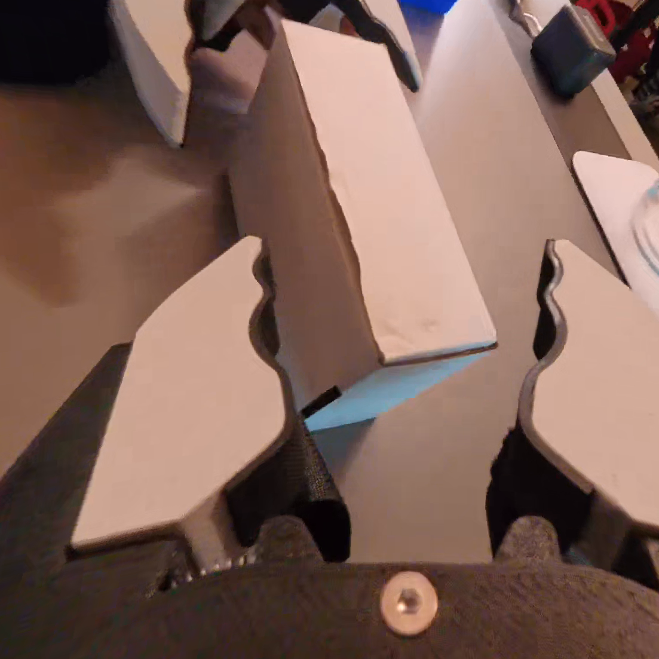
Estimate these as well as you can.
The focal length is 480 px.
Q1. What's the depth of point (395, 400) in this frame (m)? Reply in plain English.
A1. 0.216 metres or so.

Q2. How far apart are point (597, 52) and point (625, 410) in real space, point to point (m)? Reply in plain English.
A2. I get 0.522 metres.

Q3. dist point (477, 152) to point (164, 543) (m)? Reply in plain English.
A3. I'd say 0.390 metres.

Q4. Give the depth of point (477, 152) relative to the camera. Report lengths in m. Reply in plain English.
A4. It's 0.381 metres away.

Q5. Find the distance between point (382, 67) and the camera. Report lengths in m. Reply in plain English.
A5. Maybe 0.207 metres.

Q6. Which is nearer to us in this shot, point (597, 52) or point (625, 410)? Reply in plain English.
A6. Point (625, 410) sits closer.

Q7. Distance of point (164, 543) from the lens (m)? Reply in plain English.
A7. 0.067 metres from the camera.

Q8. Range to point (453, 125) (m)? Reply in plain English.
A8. Roughly 0.382 metres.

